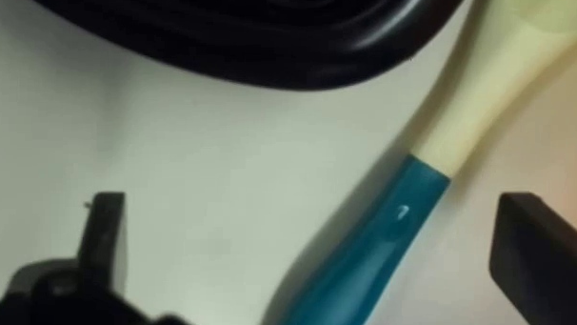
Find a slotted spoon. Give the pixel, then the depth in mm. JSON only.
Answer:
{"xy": [356, 263], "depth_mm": 190}

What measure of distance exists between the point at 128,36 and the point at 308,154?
0.208 ft

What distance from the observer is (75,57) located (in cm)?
17.9

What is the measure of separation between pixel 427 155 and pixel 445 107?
0.013m

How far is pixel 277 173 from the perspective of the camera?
0.628 ft

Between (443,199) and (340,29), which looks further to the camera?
(443,199)

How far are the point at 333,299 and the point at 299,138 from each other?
0.044 m

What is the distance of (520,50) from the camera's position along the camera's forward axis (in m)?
0.183

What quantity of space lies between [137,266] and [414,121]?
3.36 inches

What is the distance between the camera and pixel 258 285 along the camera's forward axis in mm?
200

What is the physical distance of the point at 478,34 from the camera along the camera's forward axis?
18.3cm

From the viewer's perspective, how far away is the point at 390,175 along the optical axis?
0.636 ft

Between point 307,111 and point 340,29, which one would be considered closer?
point 340,29

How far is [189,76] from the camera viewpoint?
7.17 inches

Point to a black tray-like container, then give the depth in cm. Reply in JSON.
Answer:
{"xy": [216, 39], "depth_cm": 15.0}

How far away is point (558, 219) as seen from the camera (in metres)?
0.153

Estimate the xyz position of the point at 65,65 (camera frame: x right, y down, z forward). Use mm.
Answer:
(-59, -26, 179)

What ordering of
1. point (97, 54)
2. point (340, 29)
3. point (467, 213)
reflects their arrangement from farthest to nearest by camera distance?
1. point (467, 213)
2. point (97, 54)
3. point (340, 29)

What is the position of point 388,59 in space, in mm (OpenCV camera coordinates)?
(21, -22, 152)
